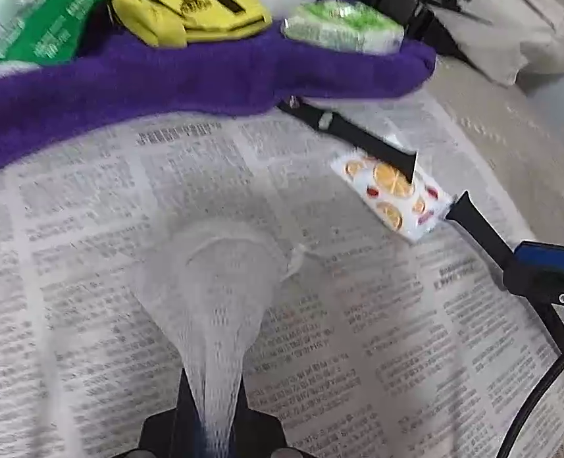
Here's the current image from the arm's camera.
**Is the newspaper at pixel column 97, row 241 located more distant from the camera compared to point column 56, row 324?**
Yes

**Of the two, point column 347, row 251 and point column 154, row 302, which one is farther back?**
Point column 347, row 251

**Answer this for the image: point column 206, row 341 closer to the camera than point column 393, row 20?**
Yes

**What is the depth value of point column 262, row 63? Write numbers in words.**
Twenty centimetres

